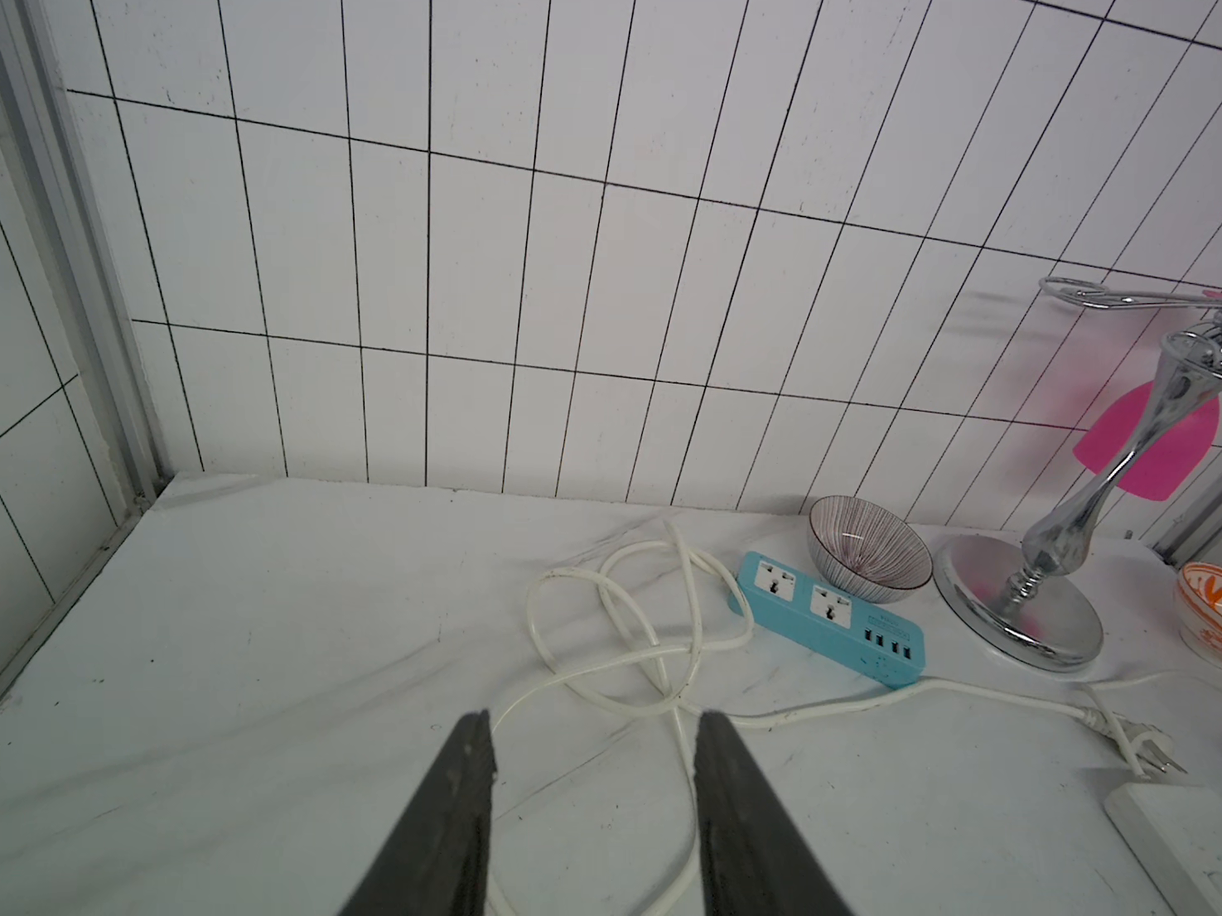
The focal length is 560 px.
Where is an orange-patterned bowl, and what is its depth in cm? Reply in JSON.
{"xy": [1219, 624], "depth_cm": 51.8}
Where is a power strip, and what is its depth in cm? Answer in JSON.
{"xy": [799, 607], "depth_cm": 47.1}
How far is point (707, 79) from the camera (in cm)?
39.8
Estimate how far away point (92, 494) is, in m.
0.461
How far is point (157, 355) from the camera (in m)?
0.464
